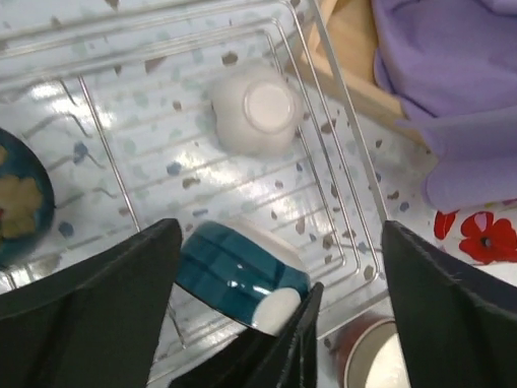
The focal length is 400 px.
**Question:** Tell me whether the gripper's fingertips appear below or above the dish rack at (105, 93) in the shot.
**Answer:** The gripper's fingertips appear below the dish rack at (105, 93) in the shot.

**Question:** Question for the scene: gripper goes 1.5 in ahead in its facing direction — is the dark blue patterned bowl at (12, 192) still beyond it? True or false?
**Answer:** true

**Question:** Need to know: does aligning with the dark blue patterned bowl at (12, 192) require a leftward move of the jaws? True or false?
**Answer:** true

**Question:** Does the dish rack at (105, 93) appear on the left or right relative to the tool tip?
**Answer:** For the dish rack at (105, 93), it's left.

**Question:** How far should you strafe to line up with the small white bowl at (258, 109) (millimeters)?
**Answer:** 32 mm left to line up with the small white bowl at (258, 109).

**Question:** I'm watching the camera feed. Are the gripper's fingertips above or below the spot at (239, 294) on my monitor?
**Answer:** In the shot, the gripper's fingertips are above the spot at (239, 294).

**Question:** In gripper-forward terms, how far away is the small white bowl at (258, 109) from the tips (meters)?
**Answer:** Something like 0.214 m.

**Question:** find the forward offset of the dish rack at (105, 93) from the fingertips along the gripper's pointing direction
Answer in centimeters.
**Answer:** About 23.3 cm, forward only.

